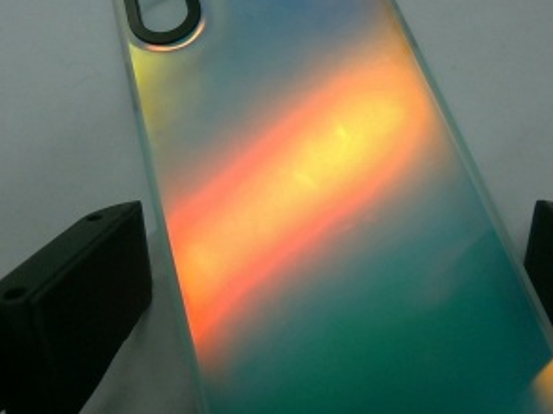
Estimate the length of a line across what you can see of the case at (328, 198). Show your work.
True span ≈ 7.7 cm
Endpoints: (170, 235), (468, 167)
Span in pixels = sqrt((468 - 170)^2 + (235 - 167)^2) = 306 px
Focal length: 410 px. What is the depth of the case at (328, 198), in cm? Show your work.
Distance = focal length * true span / span in pixels = 410 * 7.7 / 306 = 10.3 cm
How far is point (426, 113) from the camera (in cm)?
11.3
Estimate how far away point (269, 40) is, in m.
0.120
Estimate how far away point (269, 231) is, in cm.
9.4
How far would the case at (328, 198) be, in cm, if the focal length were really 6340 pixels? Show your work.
Distance = focal length * true span / span in pixels = 6340 * 7.7 / 306 = 159.5 cm
